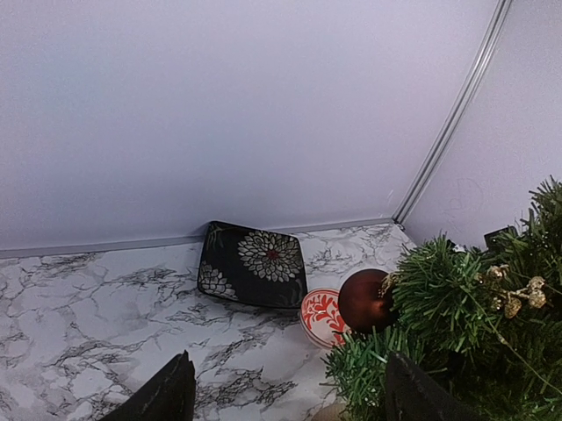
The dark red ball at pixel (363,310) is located 4.2 inches from the end effector's fingertips.
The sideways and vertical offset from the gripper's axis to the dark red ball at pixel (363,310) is 2.0 inches to the right and 1.9 inches down.
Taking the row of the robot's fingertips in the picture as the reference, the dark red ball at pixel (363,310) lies above it.
